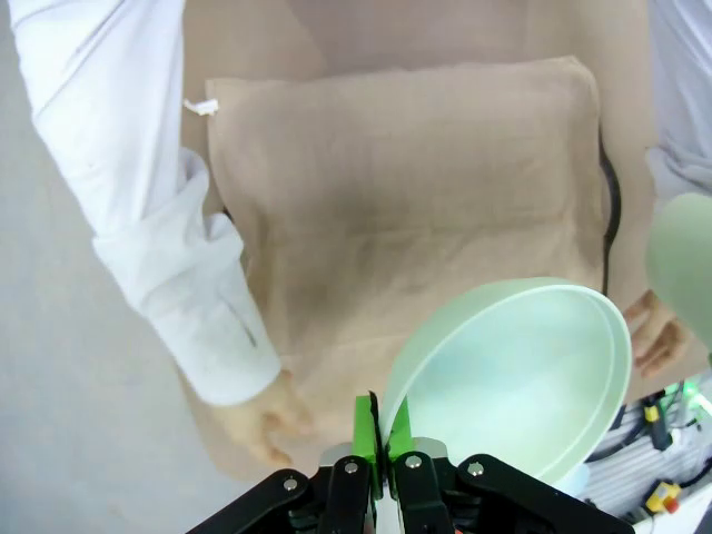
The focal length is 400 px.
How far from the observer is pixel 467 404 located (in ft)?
0.574

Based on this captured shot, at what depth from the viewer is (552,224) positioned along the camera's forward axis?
447 mm

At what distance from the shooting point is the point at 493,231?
16.98 inches

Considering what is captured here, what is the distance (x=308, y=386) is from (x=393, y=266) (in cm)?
16.8

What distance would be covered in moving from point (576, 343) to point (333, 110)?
12.12 inches

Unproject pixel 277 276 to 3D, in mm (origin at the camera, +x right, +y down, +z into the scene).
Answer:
(-74, 1, 410)

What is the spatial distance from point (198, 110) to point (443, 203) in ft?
0.880

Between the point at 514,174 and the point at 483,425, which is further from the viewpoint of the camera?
the point at 514,174

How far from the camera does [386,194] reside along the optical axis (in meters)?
0.406

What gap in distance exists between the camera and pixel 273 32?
1.144 ft

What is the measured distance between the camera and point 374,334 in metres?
0.439

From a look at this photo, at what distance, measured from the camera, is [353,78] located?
36.3 cm

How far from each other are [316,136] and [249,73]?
9.3cm

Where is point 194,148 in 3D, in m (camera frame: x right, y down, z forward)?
(-0.153, -0.125, 0.365)

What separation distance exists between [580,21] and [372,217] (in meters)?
0.384

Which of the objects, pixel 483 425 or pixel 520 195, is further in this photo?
pixel 520 195

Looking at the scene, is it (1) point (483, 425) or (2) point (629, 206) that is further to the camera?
(2) point (629, 206)

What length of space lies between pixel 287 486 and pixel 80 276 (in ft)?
1.543

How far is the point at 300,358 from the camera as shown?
1.424 feet

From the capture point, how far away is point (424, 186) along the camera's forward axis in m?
0.408

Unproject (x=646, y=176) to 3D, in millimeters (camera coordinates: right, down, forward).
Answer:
(427, -142, 457)
